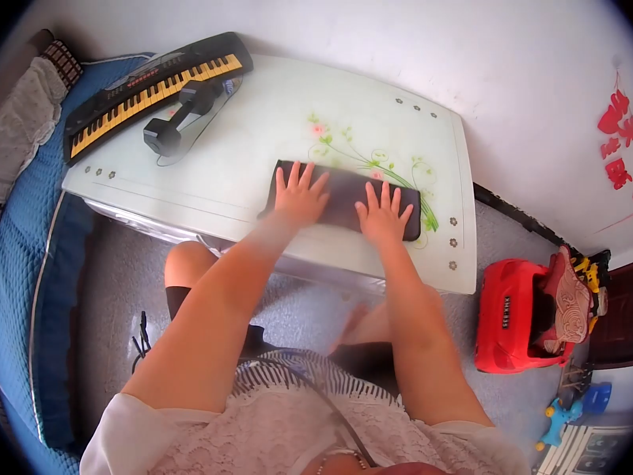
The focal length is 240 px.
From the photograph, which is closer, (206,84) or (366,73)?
(206,84)

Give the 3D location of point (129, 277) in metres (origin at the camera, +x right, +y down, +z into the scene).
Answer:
(-0.831, 0.178, 0.837)

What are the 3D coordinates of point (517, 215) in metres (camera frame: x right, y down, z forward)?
(1.381, -0.147, 1.247)

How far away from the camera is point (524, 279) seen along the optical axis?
0.78 metres

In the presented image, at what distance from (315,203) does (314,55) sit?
0.65m

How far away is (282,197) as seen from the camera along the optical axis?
1.691 ft

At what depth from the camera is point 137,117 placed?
0.53m

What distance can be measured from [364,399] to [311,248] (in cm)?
32.9

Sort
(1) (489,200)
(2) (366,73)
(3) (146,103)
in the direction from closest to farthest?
(3) (146,103) → (2) (366,73) → (1) (489,200)

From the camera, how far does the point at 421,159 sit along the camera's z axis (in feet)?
2.17

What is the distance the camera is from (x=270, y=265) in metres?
0.39

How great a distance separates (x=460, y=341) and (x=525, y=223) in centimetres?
103.9

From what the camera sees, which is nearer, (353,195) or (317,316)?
(353,195)

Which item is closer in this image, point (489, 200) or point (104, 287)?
point (104, 287)

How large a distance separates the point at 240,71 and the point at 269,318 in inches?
35.50

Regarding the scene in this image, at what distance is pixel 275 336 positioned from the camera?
0.88 m

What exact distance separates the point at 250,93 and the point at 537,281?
1.40 metres

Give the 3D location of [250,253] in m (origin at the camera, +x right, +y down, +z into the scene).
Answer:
(-0.101, 0.024, 0.365)

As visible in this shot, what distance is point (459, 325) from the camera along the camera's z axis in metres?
1.06

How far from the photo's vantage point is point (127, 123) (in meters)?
0.52

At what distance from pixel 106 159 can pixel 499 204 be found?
2.04 metres

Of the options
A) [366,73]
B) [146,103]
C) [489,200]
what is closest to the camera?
[146,103]

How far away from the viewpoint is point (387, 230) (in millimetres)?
537
